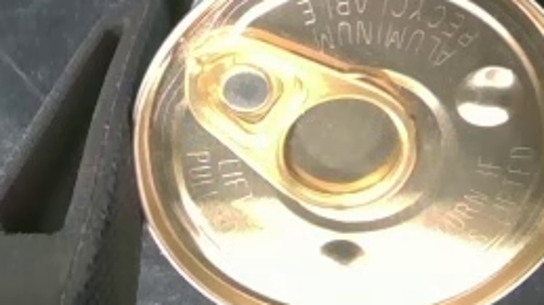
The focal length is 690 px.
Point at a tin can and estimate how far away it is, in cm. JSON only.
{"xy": [366, 99], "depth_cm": 10.2}
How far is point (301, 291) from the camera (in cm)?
11.2
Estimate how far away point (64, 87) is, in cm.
10.7
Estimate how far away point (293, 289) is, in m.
0.112
